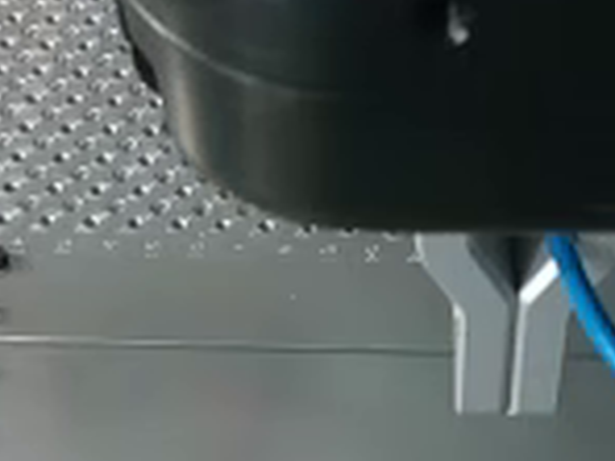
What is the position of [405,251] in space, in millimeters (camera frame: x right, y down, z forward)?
(45, 9, 576)

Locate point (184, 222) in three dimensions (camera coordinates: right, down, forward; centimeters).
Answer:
(-5.6, -0.3, 59.1)

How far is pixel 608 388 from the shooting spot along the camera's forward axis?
0.521 metres

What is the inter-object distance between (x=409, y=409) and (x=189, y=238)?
0.135 meters

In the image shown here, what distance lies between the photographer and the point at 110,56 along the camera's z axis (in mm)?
668

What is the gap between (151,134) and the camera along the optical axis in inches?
24.87

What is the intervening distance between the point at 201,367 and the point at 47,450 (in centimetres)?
7.1

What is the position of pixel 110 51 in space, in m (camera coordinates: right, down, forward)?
(-0.100, -0.091, 0.671)

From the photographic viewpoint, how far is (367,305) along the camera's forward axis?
0.555 metres

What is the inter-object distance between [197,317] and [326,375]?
0.064 meters

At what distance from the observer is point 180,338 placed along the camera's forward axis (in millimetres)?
546

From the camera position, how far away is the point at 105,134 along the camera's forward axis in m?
0.631

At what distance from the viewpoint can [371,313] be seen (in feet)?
1.813

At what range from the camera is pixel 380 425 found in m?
0.512

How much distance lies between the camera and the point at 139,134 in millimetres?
630
